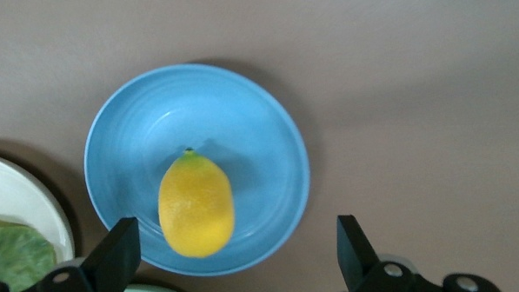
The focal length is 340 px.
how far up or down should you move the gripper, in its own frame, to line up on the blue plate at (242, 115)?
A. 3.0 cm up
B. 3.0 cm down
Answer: A
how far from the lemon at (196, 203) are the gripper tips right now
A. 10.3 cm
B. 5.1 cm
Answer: A
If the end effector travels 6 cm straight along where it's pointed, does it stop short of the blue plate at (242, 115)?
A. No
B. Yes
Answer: B
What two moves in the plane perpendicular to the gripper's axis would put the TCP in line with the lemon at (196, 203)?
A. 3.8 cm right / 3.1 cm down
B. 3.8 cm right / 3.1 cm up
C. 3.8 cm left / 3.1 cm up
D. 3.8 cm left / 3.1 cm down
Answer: D
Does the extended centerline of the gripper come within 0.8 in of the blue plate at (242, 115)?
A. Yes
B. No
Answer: B
